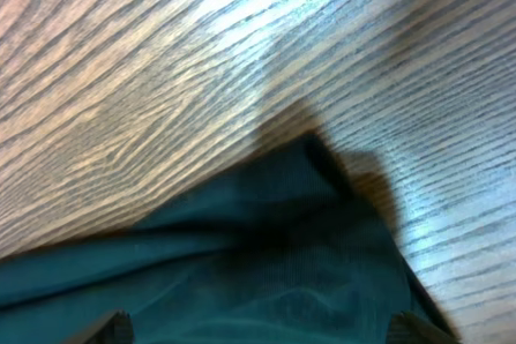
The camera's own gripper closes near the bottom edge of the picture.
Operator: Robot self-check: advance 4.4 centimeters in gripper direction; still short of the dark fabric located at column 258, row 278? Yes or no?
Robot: Yes.
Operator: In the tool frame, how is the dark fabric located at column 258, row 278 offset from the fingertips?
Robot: 0.1 centimeters left, 3.3 centimeters down and 6.4 centimeters forward.
